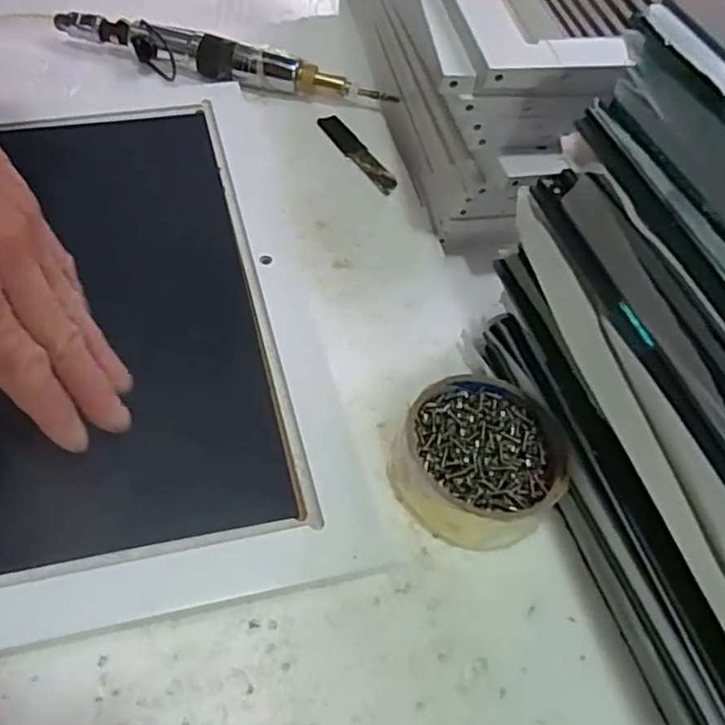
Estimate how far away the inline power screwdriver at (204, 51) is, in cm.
55.7
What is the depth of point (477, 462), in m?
0.315
